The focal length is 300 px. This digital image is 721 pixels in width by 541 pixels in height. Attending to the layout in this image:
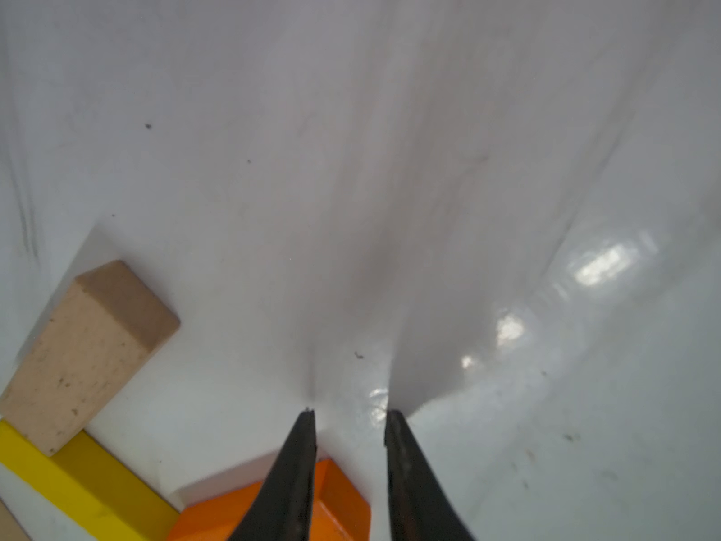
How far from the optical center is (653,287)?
0.072 meters

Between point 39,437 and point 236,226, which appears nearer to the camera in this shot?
point 236,226

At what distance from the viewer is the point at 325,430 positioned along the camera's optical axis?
0.350 feet

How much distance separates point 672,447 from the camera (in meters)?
0.087

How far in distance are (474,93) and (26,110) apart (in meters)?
0.118

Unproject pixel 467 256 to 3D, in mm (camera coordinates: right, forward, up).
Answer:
(26, 76, 3)

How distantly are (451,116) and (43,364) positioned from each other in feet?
0.461

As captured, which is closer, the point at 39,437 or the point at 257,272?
the point at 257,272

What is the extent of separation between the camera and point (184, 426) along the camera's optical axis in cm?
11.8

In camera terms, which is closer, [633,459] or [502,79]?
[502,79]

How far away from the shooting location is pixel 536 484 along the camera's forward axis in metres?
0.100

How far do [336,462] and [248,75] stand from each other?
0.385 ft

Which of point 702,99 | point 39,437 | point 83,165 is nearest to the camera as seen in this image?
point 702,99

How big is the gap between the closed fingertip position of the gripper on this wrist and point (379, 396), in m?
0.014

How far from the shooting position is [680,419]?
0.083 meters

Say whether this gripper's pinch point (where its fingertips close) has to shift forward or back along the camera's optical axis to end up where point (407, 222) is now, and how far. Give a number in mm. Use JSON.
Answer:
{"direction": "back", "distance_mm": 22}

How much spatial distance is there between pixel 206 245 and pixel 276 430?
0.221 feet

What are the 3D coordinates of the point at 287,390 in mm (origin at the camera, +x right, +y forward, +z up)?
(-25, 102, -38)

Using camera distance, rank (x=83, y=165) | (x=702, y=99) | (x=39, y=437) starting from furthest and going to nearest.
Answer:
(x=39, y=437)
(x=83, y=165)
(x=702, y=99)

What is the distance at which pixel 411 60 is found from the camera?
0.202 feet

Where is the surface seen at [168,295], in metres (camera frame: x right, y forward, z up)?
(-0.062, 0.094, -0.008)

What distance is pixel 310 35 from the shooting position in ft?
0.205

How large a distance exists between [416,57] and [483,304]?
2.20 inches

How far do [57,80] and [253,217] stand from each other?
0.061 m

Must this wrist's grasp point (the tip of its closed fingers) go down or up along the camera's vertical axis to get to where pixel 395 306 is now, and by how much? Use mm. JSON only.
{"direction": "up", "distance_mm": 38}

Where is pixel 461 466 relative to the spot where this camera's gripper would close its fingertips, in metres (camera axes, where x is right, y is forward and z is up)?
(0.036, 0.006, -0.013)

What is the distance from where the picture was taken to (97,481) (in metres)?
0.125
